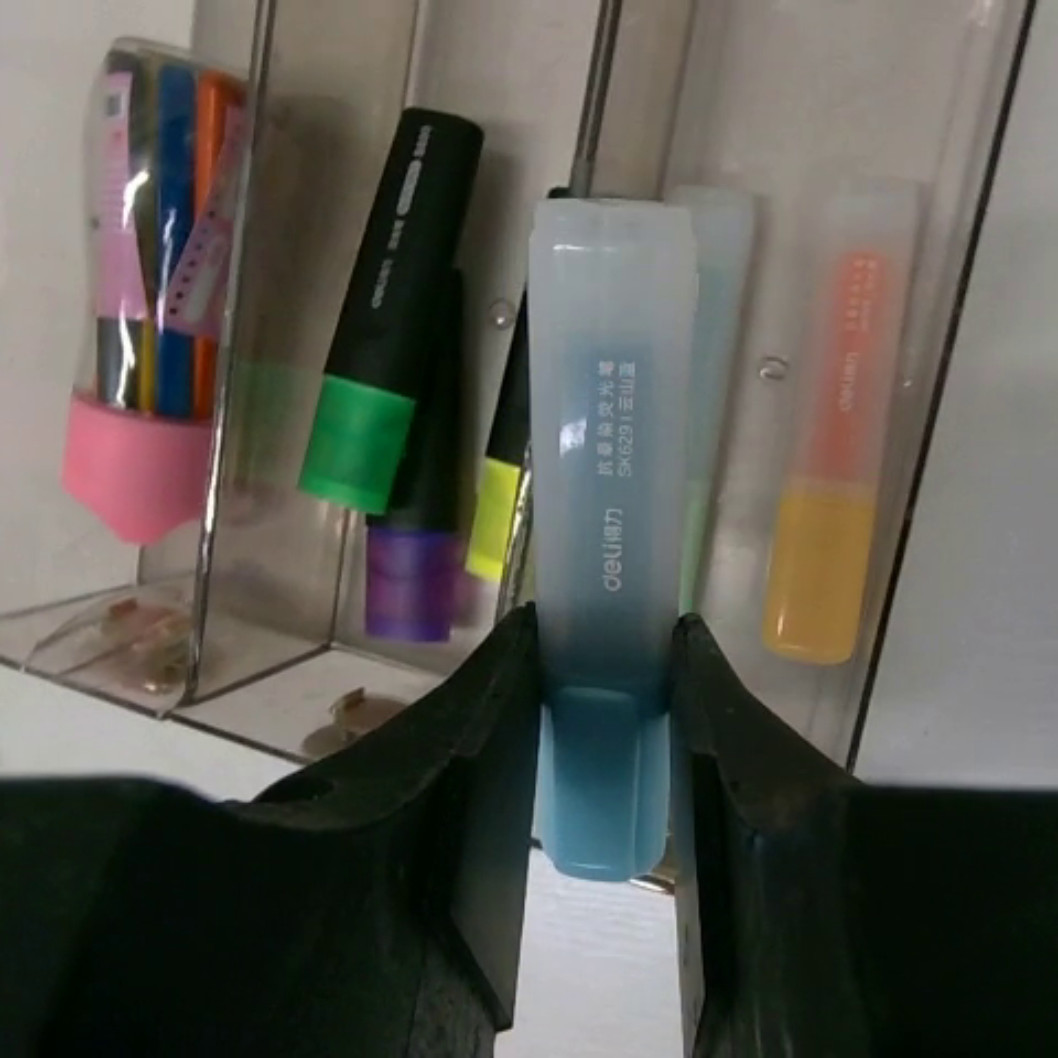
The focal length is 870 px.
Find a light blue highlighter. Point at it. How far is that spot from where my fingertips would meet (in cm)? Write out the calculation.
Where the fingertips would meet: at (607, 634), depth ≈ 14.9 cm
Light blue highlighter: at (613, 441), depth ≈ 12.6 cm
Forward = object depth − fingertip depth = 12.6 − 14.9 = -2.3 cm
Right of the fingertips ≈ 0.2 cm
Down from the fingertips ≈ -3.1 cm
Distance = √(forward² + right² + down²) = √((-2.3)² + 0.2² + (-3.1)²) = 3.9 cm
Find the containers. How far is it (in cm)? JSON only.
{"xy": [953, 331], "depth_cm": 21.5}
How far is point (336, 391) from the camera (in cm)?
22.4
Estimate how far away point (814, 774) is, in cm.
8.1
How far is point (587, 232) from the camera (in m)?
0.12
